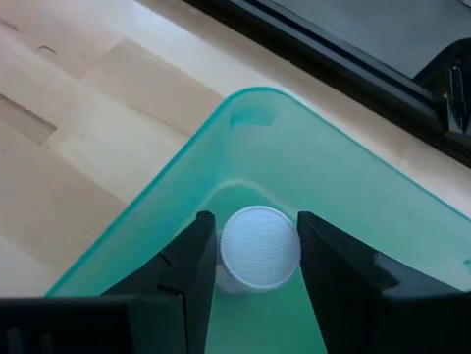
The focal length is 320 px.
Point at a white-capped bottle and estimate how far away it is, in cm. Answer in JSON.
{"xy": [259, 245], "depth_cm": 10.0}
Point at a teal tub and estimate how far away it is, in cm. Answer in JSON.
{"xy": [392, 226], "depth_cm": 13.8}
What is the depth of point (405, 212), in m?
0.13
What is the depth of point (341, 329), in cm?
7.5
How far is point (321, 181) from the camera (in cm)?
14.8
